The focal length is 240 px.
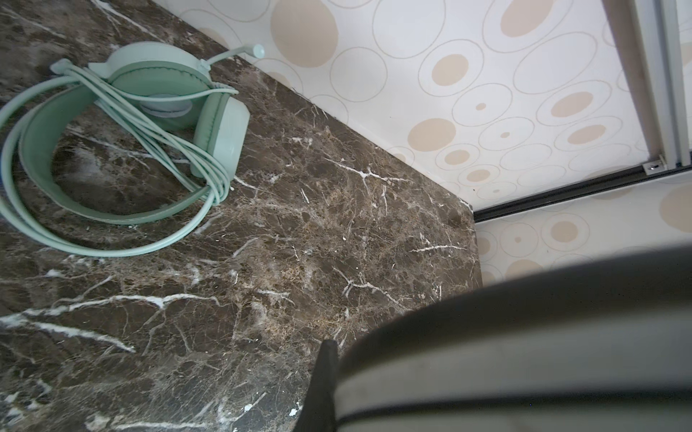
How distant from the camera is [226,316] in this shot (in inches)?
12.02

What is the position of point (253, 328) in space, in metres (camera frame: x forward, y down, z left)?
(0.321, 0.139, 0.118)

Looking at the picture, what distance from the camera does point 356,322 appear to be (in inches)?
16.66

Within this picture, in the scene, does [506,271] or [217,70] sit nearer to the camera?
[217,70]

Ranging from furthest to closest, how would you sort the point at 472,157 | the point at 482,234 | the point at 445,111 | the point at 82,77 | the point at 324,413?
1. the point at 482,234
2. the point at 472,157
3. the point at 445,111
4. the point at 82,77
5. the point at 324,413

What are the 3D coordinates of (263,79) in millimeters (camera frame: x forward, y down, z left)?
(425, -224, 140)

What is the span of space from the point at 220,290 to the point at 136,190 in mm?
145

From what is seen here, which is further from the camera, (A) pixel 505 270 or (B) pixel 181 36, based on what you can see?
(A) pixel 505 270

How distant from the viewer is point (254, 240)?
34.9cm

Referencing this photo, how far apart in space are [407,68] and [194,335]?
48.4 cm

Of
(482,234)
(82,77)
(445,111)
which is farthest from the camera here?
(482,234)

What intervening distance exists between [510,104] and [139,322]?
0.652m

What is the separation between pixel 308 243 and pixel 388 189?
252 millimetres

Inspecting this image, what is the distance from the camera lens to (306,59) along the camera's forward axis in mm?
417

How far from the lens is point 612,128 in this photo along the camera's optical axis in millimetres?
493

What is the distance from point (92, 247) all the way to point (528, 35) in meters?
0.609

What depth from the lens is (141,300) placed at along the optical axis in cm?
26.0

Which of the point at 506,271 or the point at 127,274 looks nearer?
the point at 127,274

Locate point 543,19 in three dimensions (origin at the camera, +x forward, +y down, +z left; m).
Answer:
(0.337, -0.256, -0.279)

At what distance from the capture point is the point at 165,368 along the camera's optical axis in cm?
25.9

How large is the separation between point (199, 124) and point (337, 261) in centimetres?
27.9

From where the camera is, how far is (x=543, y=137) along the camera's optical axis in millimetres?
532

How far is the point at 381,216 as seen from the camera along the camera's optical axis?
0.530 m
